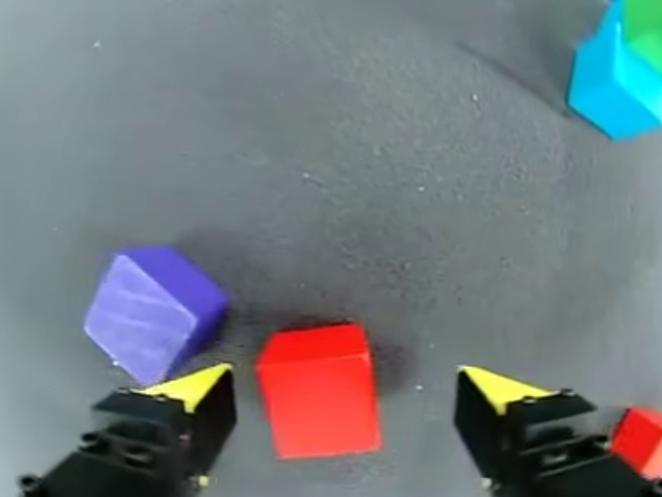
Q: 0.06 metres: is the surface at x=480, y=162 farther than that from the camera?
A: yes
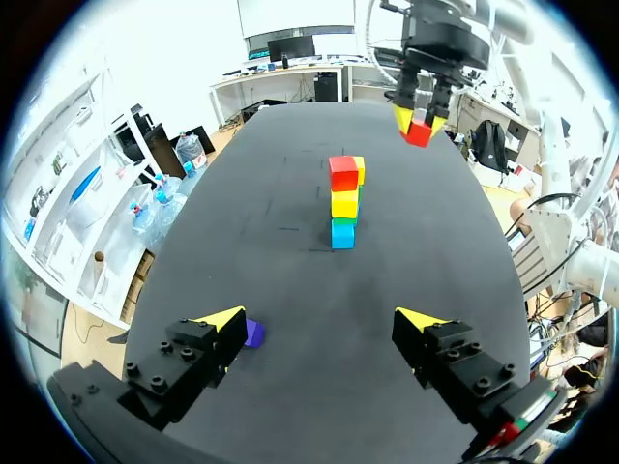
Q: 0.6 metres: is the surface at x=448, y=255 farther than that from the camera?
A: no
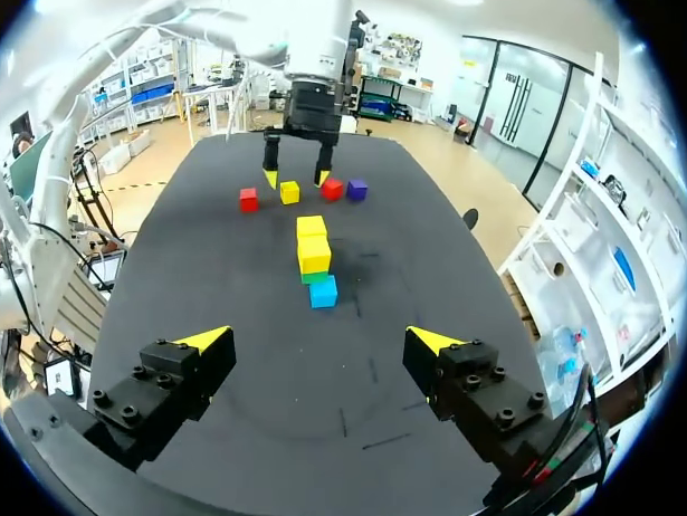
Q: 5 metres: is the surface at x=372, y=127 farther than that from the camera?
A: no
